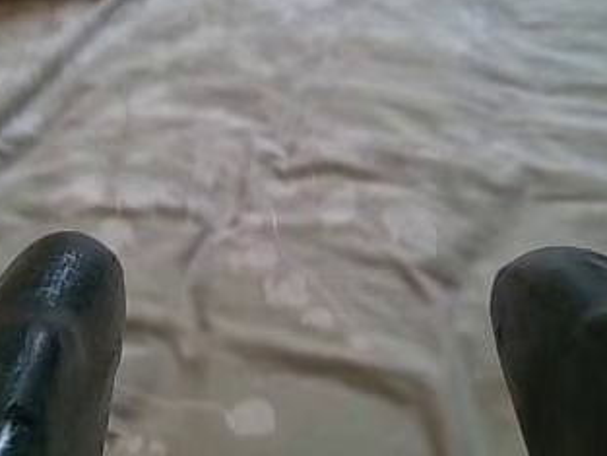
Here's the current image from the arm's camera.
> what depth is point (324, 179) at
47.0cm
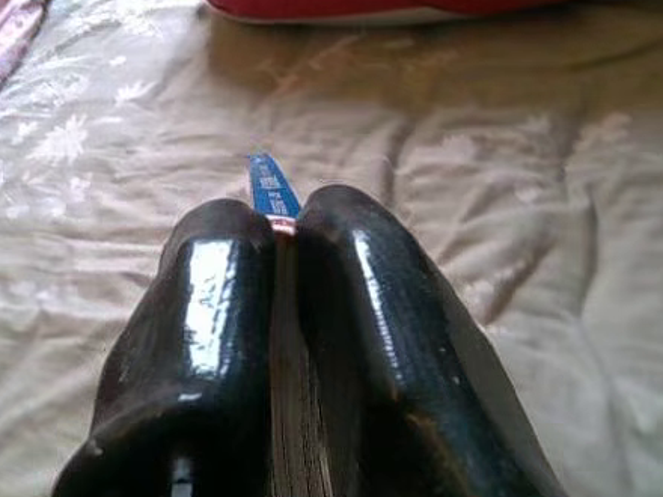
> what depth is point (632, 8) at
60.5cm
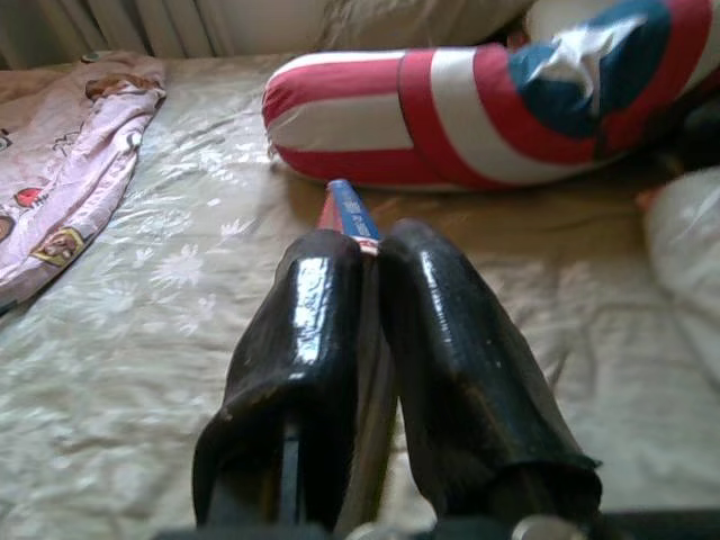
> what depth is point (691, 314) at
49.3cm
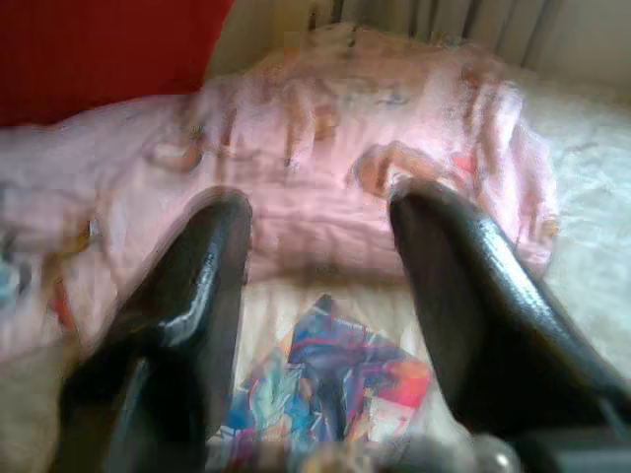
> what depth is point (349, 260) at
51.9cm
